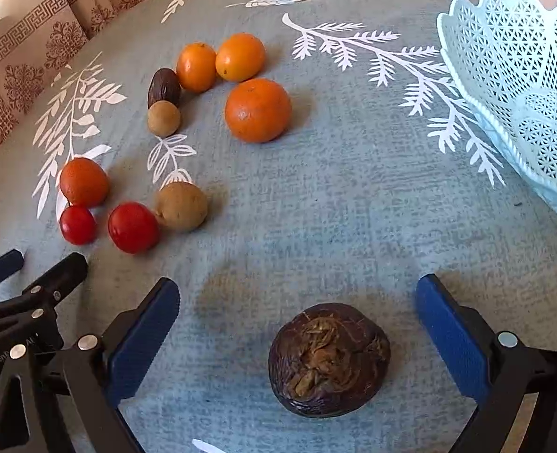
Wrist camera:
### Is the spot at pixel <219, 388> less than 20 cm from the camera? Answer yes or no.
yes

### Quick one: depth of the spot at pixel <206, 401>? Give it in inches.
around 4.0 in

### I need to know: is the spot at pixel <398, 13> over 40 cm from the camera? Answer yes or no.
no

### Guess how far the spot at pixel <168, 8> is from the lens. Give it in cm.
around 38.6 cm

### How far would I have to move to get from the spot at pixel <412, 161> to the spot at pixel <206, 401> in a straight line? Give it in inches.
around 5.9 in

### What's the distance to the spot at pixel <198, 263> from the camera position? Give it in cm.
around 13.7 cm

